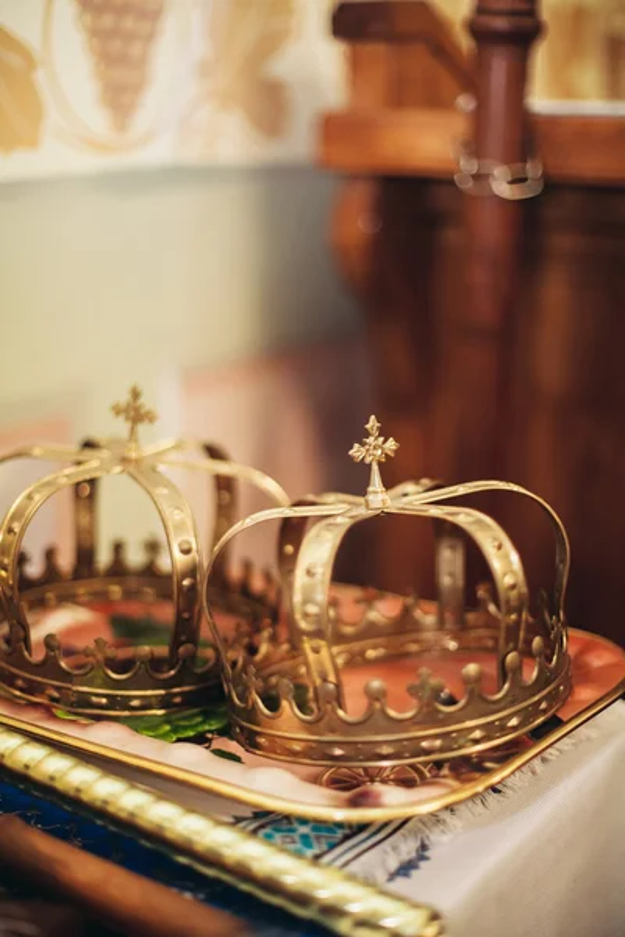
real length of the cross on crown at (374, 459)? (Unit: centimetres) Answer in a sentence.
Physically, the cross on crown at (374, 459) is about 5 cm in length.
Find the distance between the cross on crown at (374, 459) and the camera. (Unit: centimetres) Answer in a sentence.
The camera depth at the cross on crown at (374, 459) is 107 cm.
